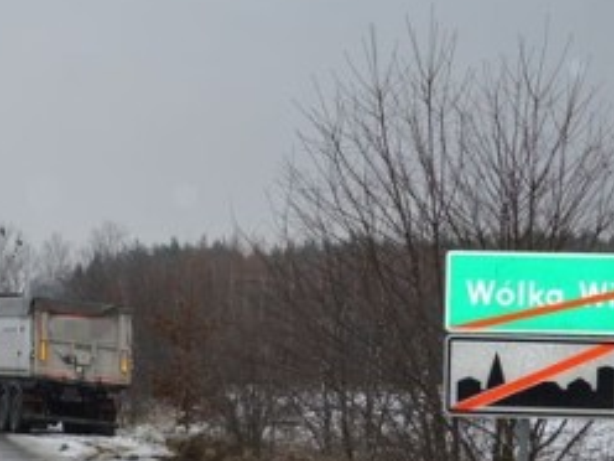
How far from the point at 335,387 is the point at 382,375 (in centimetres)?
134

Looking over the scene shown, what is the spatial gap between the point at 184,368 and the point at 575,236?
20521 millimetres

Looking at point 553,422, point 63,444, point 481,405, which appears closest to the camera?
point 481,405

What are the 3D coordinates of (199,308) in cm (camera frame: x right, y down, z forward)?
(-231, 168, 3217)

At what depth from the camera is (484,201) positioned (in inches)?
504

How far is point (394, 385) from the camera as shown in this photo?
13.2 metres

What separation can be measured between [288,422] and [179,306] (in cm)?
1222

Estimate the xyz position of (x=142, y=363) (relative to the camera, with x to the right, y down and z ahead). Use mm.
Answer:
(-4361, 3522, 39475)

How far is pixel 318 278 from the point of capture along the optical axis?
45.9 feet

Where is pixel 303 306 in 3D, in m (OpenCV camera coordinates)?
(-0.04, 0.71, 14.03)

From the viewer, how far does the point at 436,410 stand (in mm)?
12961

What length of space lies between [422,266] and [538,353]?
8.18 ft

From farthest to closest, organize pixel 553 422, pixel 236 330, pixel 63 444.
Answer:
pixel 63 444 → pixel 236 330 → pixel 553 422

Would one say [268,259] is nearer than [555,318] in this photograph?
No

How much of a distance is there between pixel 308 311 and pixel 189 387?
1871 cm

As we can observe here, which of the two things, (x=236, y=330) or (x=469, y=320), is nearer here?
(x=469, y=320)

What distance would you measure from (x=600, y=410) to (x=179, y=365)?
76.0 feet

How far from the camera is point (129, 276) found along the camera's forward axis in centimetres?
5852

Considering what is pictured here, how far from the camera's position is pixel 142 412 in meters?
43.5

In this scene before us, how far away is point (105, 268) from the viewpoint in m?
76.3

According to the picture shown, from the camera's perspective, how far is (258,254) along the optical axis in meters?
15.5

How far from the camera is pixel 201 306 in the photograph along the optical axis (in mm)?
32052

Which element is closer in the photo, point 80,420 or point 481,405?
point 481,405
